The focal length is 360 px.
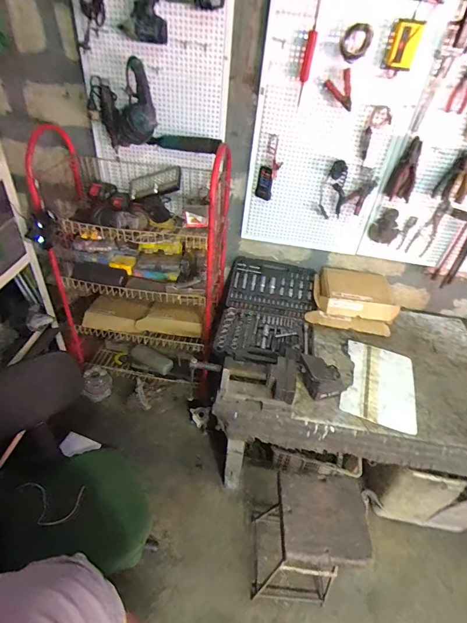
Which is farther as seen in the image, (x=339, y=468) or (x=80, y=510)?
(x=339, y=468)

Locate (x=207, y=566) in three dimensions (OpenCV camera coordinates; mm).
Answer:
(-92, 910, 1289)

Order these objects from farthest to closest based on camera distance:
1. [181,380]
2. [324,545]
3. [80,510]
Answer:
[181,380], [80,510], [324,545]

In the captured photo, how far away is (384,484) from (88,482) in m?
1.055

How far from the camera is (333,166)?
4.233ft

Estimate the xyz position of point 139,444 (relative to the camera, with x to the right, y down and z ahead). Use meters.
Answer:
(-0.429, 0.607, 1.650)

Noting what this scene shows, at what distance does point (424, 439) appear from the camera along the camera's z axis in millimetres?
1171

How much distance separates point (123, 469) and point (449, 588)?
49.90 inches

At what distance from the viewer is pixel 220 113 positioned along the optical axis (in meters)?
1.242

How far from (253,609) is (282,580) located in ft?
0.453

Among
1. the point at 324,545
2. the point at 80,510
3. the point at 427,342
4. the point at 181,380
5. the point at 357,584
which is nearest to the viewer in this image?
the point at 324,545

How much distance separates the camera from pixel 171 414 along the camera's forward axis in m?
1.696

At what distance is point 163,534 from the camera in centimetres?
135.5

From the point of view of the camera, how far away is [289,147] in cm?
130.3

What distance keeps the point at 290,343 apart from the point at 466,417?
2.133 ft

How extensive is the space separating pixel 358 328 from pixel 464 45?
0.958m

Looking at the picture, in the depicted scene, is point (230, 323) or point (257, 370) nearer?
point (257, 370)

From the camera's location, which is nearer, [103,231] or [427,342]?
[103,231]

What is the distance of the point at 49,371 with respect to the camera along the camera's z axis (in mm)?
1280

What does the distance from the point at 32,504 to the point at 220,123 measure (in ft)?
4.557

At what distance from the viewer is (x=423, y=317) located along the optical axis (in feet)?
5.425

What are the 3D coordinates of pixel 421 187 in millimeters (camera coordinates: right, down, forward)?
(684, -449, 1314)

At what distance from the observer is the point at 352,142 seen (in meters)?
1.243
